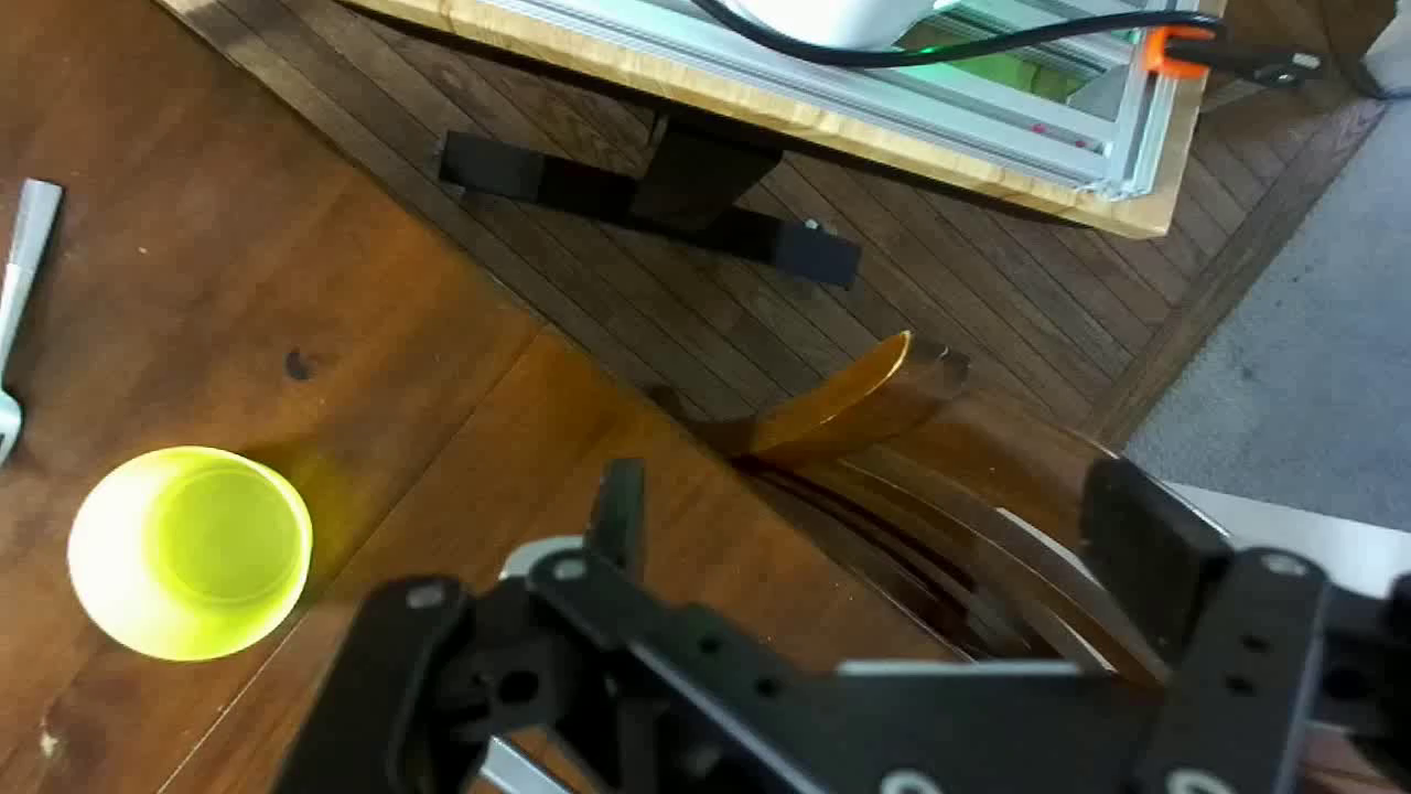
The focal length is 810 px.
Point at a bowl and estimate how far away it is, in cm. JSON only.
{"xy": [189, 553], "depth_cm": 49.2}
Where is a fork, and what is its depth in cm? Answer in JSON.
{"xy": [22, 258], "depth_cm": 46.3}
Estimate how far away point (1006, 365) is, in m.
1.415
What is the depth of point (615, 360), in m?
1.295
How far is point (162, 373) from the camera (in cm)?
48.7
